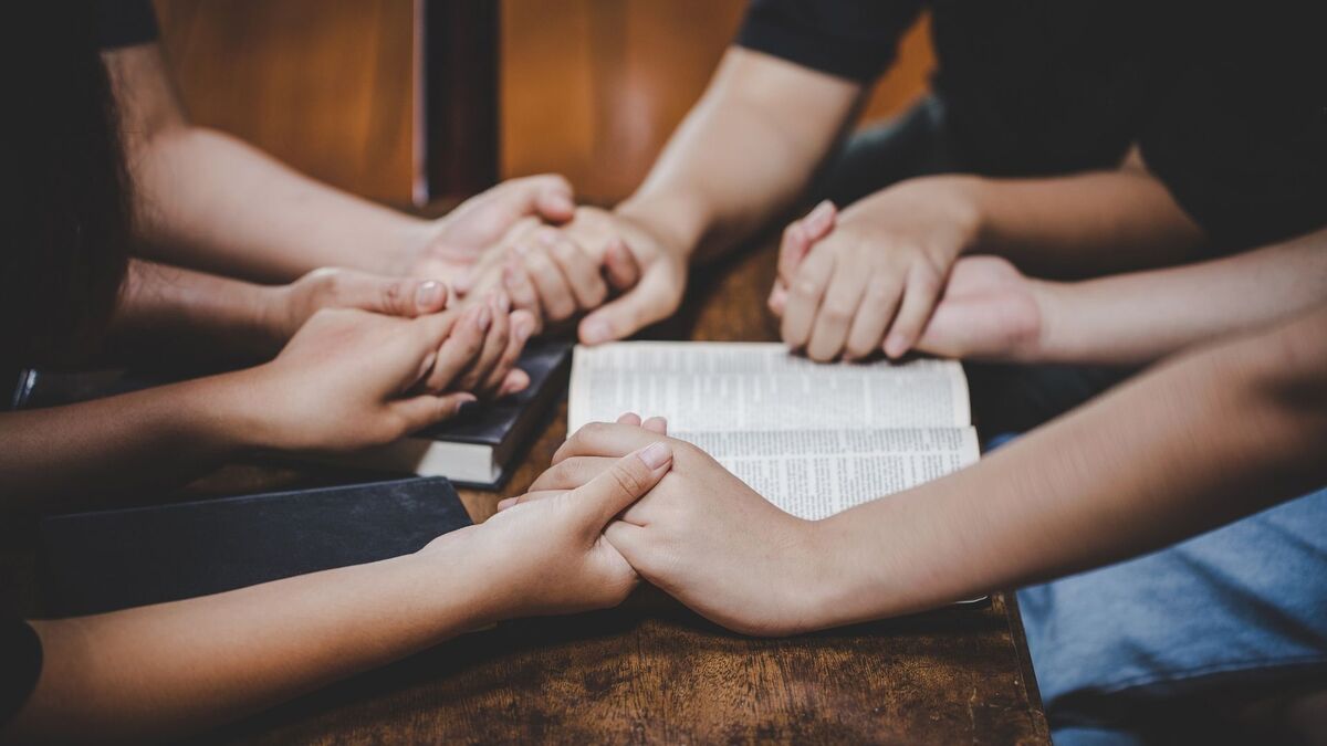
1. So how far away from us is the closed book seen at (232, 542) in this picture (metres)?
I'd say 0.60 m.
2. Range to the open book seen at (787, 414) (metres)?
Approximately 0.70 m.
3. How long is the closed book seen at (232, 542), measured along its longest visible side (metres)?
Probably 0.19 m.
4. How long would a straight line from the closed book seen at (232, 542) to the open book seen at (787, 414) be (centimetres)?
They're about 28 cm apart.
